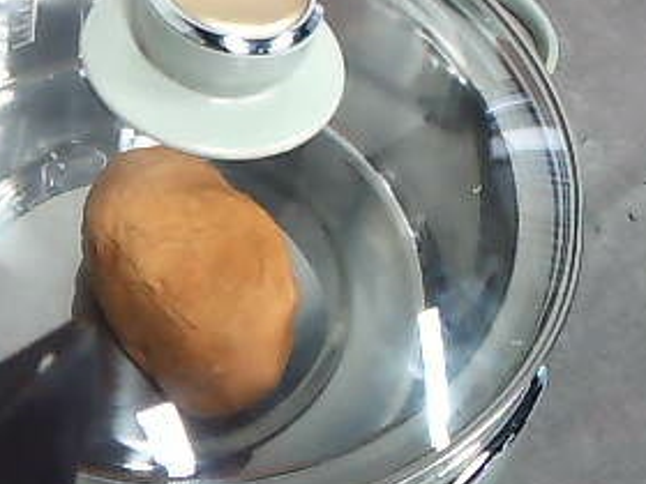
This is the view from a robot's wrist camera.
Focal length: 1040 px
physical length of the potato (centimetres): 8
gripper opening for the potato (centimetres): 6
